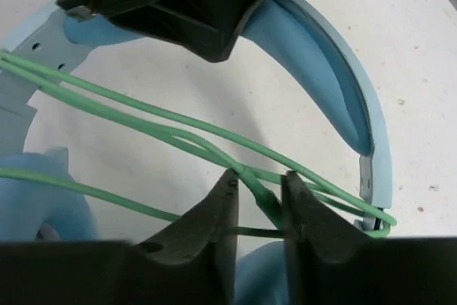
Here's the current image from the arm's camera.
Do you know how far the fingertips are from the ear cup @ (7, 206)?
a) 0.337 metres b) 0.091 metres c) 0.175 metres d) 0.650 metres

b)

What left-right shift would put the TCP in line with the headband arch @ (337, 83)?
a) 0.032 metres right b) 0.032 metres left

a)

How far forward until the jaws are level with the headband arch @ (337, 83)?
a) 0.033 metres b) 0.047 metres

a)

